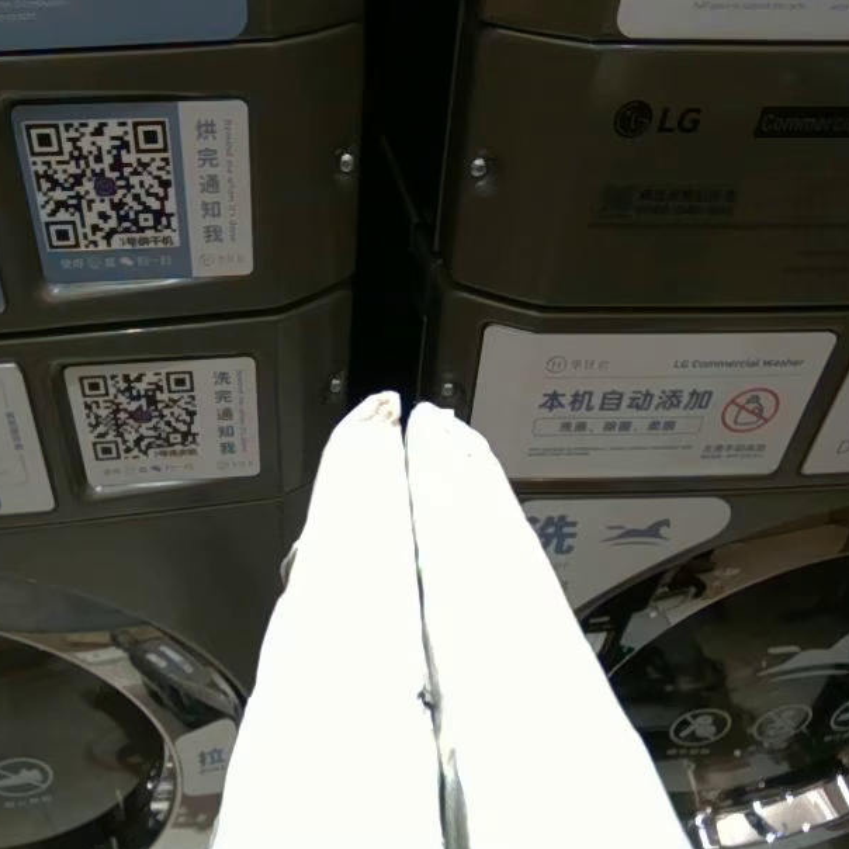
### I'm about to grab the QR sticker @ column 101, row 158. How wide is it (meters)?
Just about 0.062 meters.

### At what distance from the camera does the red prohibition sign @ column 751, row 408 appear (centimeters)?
It's 53.9 centimeters away.

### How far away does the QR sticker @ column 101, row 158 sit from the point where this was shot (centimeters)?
Roughly 40.7 centimeters.

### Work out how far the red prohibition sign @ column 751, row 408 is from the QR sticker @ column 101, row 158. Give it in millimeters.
Looks like 389 millimeters.

